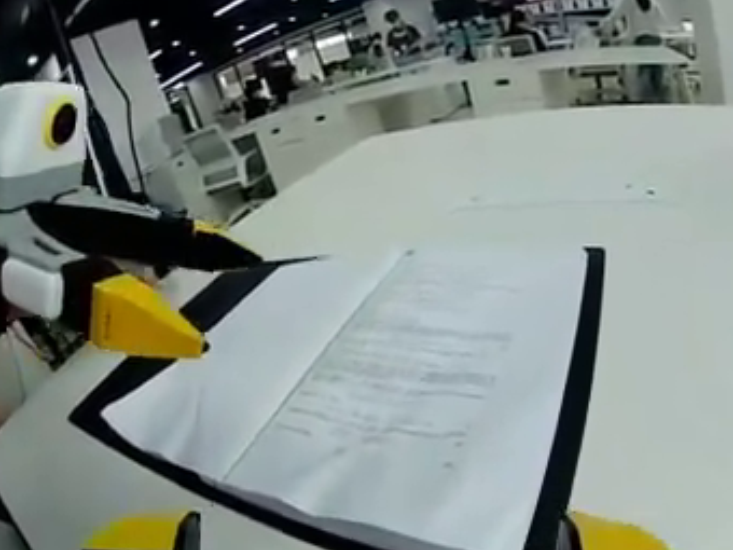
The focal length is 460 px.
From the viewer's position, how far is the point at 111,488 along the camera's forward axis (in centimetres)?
29.3

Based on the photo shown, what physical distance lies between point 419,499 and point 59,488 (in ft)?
1.083

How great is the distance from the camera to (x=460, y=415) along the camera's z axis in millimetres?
252

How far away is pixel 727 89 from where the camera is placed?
71.07 inches

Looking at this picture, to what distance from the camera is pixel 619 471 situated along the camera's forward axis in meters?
0.191

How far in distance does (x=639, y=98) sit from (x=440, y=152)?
410.8cm

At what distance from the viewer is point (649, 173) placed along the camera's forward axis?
50.6cm

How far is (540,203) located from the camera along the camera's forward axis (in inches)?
20.13

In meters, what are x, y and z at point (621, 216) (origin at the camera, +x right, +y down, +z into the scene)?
(0.267, -0.067, 0.424)

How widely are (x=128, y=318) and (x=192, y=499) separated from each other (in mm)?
170

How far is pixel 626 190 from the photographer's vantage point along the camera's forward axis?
0.478 meters

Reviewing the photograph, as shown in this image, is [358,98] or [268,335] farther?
[358,98]

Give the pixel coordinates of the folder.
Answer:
(397,367)

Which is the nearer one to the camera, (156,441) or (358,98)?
(156,441)

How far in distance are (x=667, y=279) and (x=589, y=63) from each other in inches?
84.38

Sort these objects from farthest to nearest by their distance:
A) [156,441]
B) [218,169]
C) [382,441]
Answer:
[218,169] → [156,441] → [382,441]

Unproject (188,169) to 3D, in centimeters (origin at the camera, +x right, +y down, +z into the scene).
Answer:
(-142.6, -88.0, 343.0)

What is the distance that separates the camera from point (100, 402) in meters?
0.421
